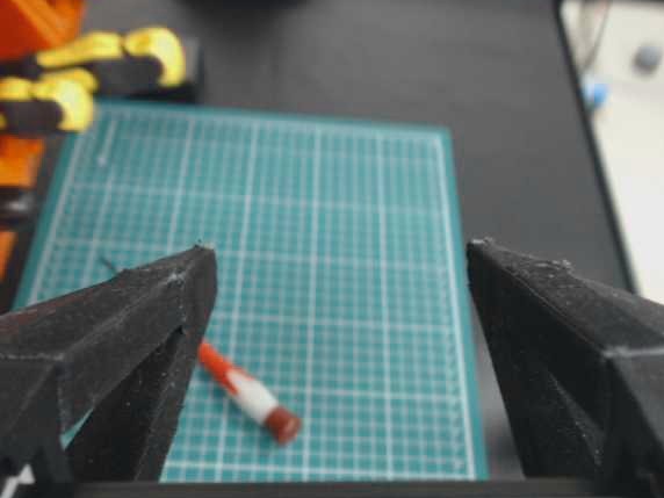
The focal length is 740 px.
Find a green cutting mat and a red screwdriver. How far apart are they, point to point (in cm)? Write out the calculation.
Green cutting mat: at (338, 221), depth ≈ 55.2 cm
Red screwdriver: at (250, 395), depth ≈ 43.9 cm
Gap across the image ≈ 11.6 cm
Depth gap = 55.2 - 43.9 = 11.3 cm
Distance = sqrt(gap across the image^2 + depth gap^2) = sqrt(11.6^2 + 11.3^2) = 16.2 cm
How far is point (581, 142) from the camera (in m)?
0.653
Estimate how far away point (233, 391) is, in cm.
44.2
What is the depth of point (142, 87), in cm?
35.3
